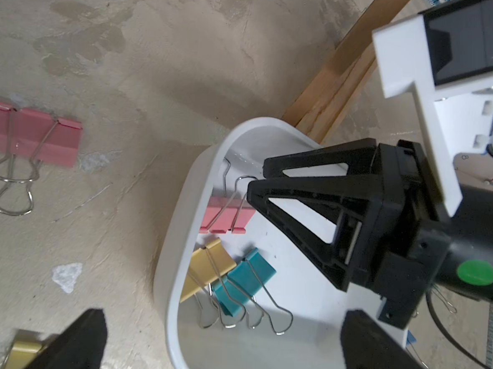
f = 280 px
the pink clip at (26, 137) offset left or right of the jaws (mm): 112 to the left
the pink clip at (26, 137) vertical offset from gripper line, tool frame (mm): 30 up
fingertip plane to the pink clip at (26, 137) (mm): 84
